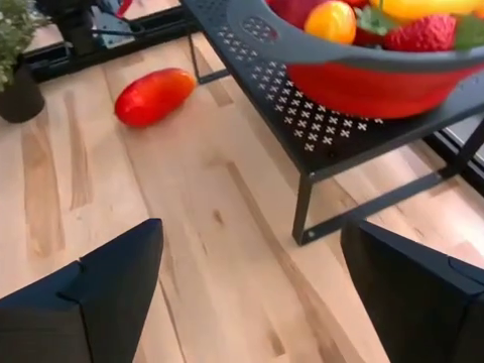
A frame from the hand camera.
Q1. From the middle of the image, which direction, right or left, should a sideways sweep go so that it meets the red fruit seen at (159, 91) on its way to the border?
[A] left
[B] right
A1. A

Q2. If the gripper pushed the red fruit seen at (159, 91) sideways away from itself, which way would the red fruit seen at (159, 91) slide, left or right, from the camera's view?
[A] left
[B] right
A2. A

